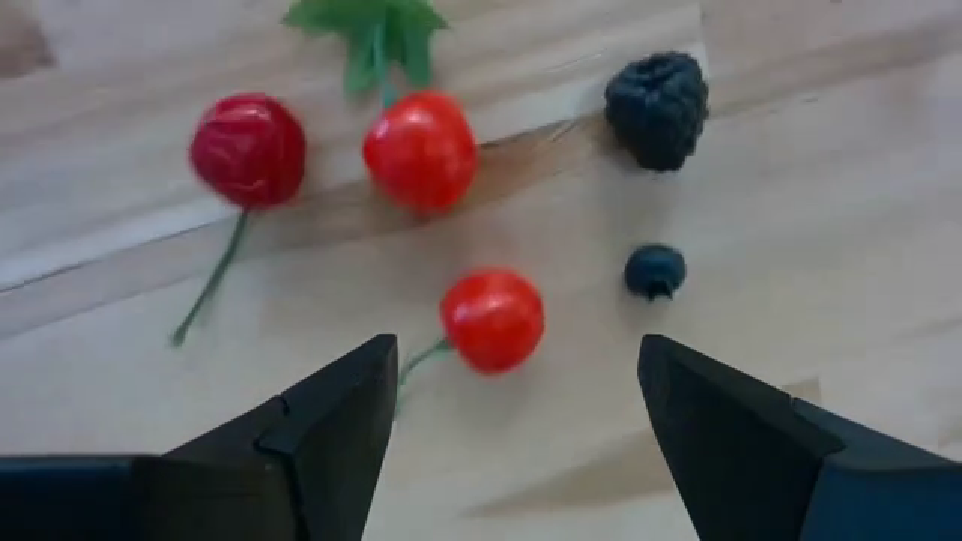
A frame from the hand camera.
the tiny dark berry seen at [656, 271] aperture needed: 15 millimetres.
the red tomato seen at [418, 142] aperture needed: 24 millimetres.
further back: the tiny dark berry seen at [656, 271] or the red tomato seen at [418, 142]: The tiny dark berry.
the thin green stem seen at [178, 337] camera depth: 130 millimetres.
